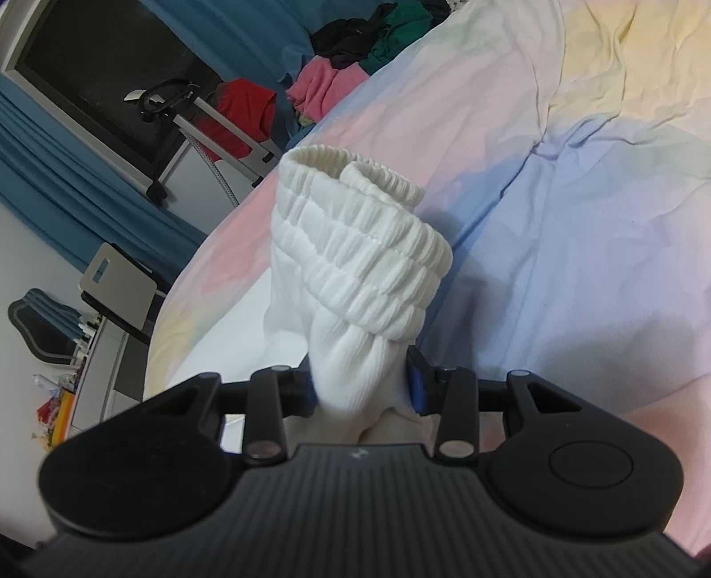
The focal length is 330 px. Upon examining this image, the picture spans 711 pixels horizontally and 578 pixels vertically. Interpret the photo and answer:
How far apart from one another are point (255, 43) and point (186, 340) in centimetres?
143.1

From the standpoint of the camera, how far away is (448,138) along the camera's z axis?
285 millimetres

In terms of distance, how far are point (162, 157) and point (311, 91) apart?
101.1 cm

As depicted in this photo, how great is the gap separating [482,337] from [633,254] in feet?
0.32

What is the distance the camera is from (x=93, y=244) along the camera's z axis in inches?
62.35

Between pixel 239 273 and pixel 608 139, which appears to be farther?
pixel 239 273

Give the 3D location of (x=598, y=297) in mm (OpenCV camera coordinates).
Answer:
(118, 8, 135)

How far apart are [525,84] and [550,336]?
252 mm

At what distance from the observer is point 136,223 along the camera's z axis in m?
1.57

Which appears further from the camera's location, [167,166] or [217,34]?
[167,166]

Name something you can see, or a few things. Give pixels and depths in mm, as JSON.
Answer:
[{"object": "bedsheet", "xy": [600, 200], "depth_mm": 155}]

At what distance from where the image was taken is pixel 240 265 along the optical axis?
0.47 metres

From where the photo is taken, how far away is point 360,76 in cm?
105.2

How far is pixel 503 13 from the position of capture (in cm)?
35.0

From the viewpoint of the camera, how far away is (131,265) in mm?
1336

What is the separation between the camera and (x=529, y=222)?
0.607 feet

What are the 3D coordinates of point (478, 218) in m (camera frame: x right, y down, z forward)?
(0.079, -0.043, 0.216)

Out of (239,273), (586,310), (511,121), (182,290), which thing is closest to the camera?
(586,310)
